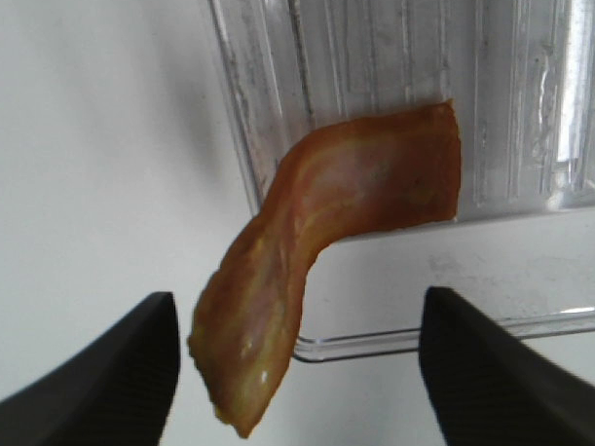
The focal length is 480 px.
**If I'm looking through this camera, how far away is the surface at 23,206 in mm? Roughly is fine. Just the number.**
176

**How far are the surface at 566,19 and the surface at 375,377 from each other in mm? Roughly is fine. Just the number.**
157

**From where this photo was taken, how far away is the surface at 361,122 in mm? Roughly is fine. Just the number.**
157

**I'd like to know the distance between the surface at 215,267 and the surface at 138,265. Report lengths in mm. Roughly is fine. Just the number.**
30

